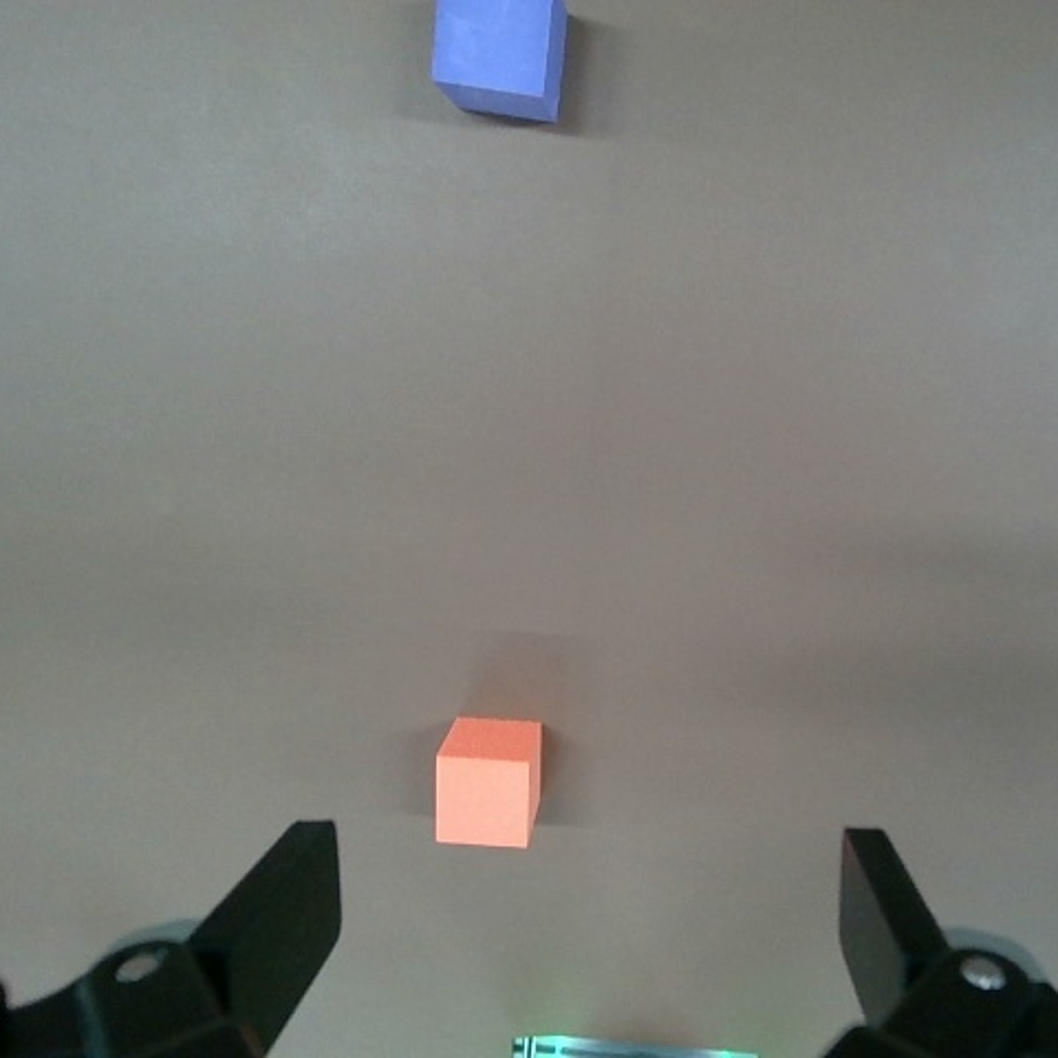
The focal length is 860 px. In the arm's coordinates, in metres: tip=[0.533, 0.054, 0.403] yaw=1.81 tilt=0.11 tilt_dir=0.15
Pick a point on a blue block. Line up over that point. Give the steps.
Blue block: pixel (499, 49)
Spot straight below the gripper: (636, 487)
Gap right in the picture: about -0.065 m
Gap up in the picture: about 0.243 m
Picture right, in the arm's axes = (cos(yaw), sin(yaw)) = (cos(1.81), sin(1.81)) = (-0.237, 0.972)
Picture up, in the arm's axes = (-sin(yaw), cos(yaw)) = (-0.972, -0.237)
Move = gap right * picture right + gap up * picture up = -0.065 * (-0.237, 0.972) + 0.243 * (-0.972, -0.237) = (-0.221, -0.121) m
New position = tip + move = (0.533, 0.054) + (-0.221, -0.121) = (0.312, -0.067) m
Length of the move = sqrt((-0.221)^2 + (-0.121)^2) = 0.252 m
Lined up before moving (within 0.02 m)? 0.252 >= 0.02, so no
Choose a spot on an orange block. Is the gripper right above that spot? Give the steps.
Orange block: pixel (488, 759)
Spot straight below the gripper: (636, 487)
Gap right in the picture: about -0.098 m
Gap up in the picture: about -0.170 m
Picture right, in the arm's axes = (cos(yaw), sin(yaw)) = (cos(1.81), sin(1.81)) = (-0.237, 0.972)
Picture up, in the arm's axes = (-sin(yaw), cos(yaw)) = (-0.972, -0.237)
Move = gap right * picture right + gap up * picture up = -0.098 * (-0.237, 0.972) + (-0.170) * (-0.972, -0.237) = (0.188, -0.055) m
New position = tip + move = (0.533, 0.054) + (0.188, -0.055) = (0.721, -0.001) m
Length of the move = sqrt(0.188^2 + (-0.055)^2) = 0.196 m
Lined up (within 0.02 m)? 0.196 >= 0.02, so no
